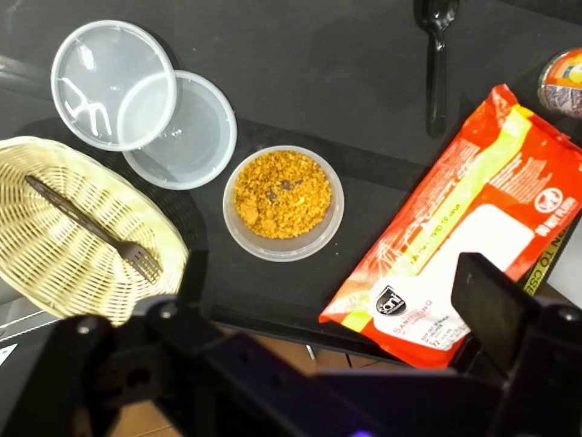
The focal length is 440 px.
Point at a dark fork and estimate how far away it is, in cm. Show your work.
Pixel: (82, 220)
Endpoints: (42, 181), (156, 273)
Size in the image = sqrt((156 - 42)^2 + (273 - 181)^2) = 146 px
Real size: about 15.4 cm
Depth = focal length * real size / size in the image = 440 * 15.4 / 146 = 46.4 cm
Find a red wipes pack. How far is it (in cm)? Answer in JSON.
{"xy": [439, 243], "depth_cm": 43.2}
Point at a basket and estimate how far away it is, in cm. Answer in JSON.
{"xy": [45, 249], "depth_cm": 48.3}
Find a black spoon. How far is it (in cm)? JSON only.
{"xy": [436, 67], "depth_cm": 42.4}
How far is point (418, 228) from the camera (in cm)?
43.9
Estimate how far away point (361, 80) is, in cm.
43.1
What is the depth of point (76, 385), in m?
0.09
